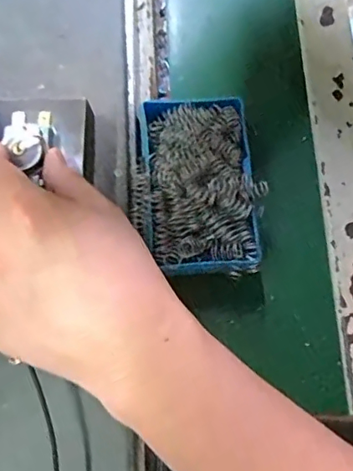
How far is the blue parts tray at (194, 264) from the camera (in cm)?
34.8
